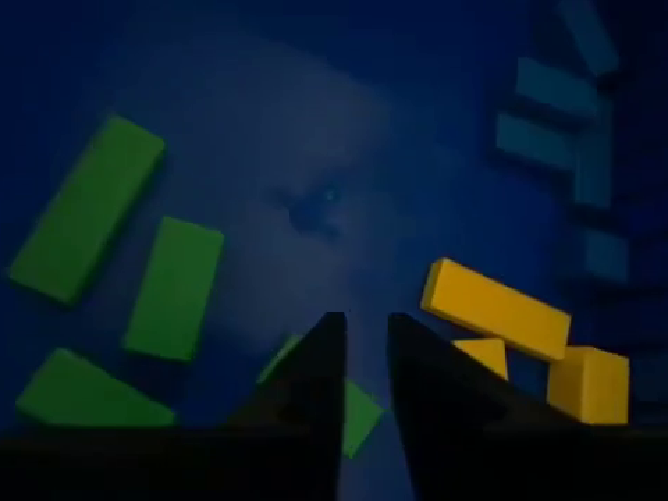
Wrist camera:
> When the yellow block @ x=468, y=298 is pulled away from the green block @ x=71, y=397, which side of the yellow block @ x=468, y=298 goes last, right or left?
left
> Numbering them 1 and 2 from the left in this photo, which gets number 1, the yellow block @ x=468, y=298 or the green block @ x=71, y=397?
the green block
> Turn the image a quarter turn anticlockwise: which of the green block @ x=71, y=397 or the yellow block @ x=468, y=298 is then nearer the left-hand edge?
the yellow block
